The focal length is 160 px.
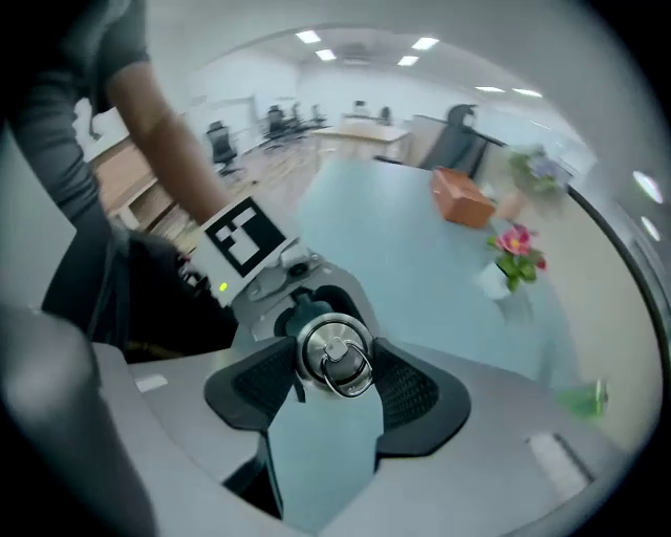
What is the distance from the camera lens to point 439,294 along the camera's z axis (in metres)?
0.262

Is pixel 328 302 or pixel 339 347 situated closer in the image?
pixel 339 347

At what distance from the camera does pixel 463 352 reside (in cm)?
19.3

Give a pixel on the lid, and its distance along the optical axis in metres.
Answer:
(333,356), 0.084 metres

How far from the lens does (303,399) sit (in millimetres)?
121

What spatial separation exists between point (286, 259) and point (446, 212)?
47.2 centimetres

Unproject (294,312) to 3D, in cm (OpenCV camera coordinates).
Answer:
(-4.4, 5.1, 15.1)

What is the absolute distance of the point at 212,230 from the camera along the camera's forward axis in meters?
0.102

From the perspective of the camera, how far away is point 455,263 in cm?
30.7

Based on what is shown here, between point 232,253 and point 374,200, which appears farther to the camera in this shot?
point 374,200

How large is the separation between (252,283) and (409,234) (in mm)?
352

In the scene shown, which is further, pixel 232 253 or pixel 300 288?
pixel 300 288

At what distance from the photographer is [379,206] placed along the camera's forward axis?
0.434 metres

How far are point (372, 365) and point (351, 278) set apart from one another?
8.8 cm

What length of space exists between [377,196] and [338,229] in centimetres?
20.7

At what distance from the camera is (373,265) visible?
11.86 inches

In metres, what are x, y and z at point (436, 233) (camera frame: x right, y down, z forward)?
(0.258, -0.073, 0.369)

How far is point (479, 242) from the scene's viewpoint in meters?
0.354
